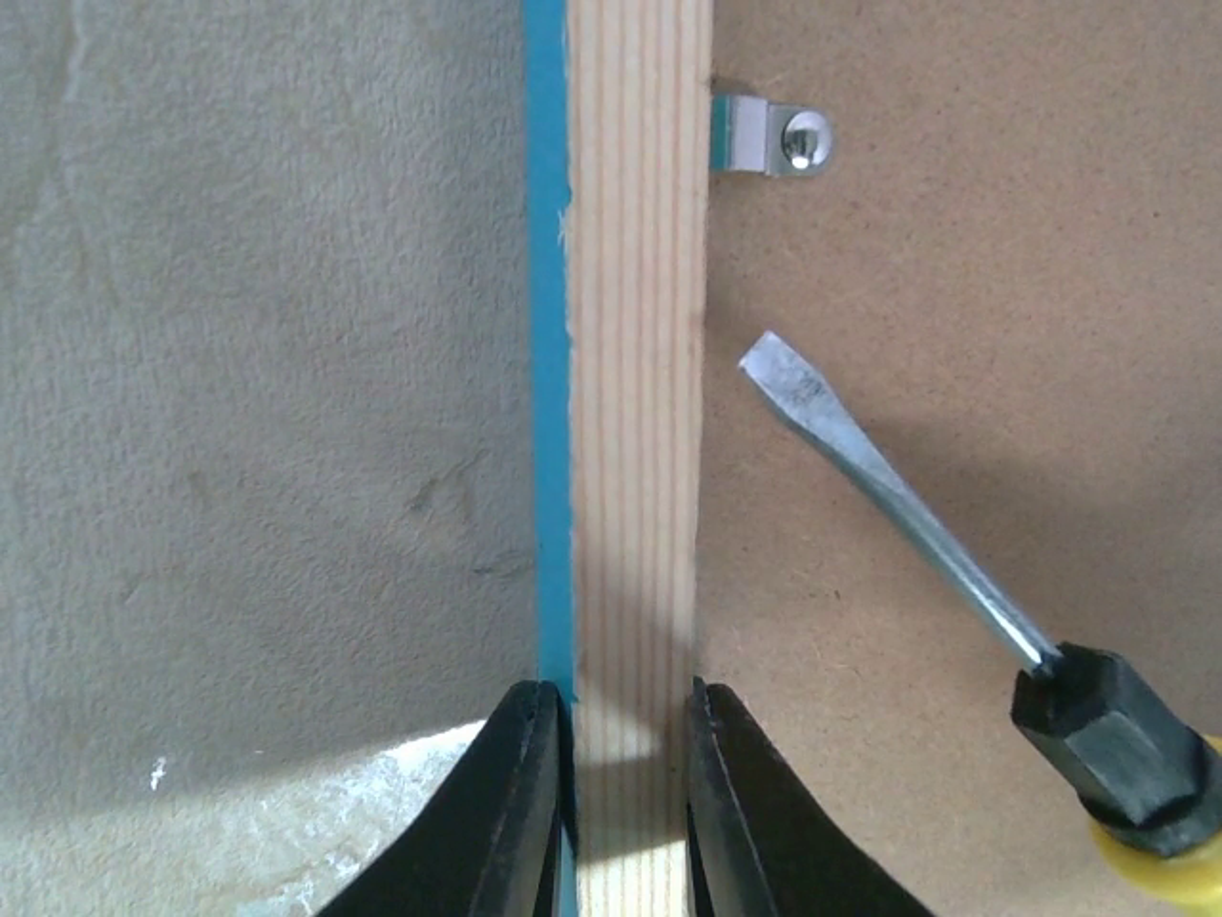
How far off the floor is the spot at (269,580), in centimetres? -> 0.0 cm
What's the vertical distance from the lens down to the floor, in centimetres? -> 9.0 cm
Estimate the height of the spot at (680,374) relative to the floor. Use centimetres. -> 1.8 cm
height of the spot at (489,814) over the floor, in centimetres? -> 3.8 cm
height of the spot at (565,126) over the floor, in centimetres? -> 1.6 cm
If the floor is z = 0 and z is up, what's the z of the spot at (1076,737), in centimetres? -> 3.8 cm
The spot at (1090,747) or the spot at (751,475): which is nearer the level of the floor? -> the spot at (751,475)
